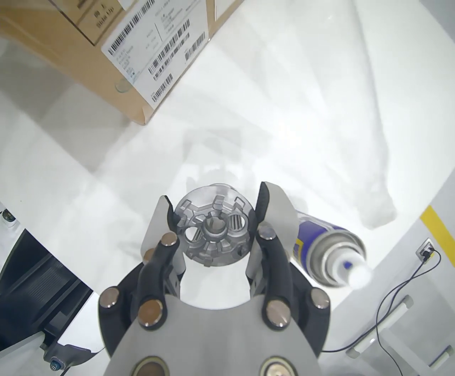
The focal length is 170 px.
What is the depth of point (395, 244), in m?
0.211
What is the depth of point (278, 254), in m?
0.076
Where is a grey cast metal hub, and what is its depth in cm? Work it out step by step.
Position in the image: (212, 226)
Edge pixels: (207, 186), (224, 265)
Span in the image = √((224 - 207)² + (265 - 186)²) = 81 px
Real span ≈ 5.0 cm
Depth = focal length · real span / span in the image = 170 · 5.0 / 81 = 10.5 cm
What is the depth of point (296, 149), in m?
0.204
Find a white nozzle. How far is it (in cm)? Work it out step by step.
Position in the image: (346, 265)
Edge pixels: (339, 282), (360, 254)
Span in the image = √((360 - 339)² + (282 - 254)²) = 35 px
Real span ≈ 2.2 cm
Depth = focal length · real span / span in the image = 170 · 2.2 / 35 = 10.7 cm
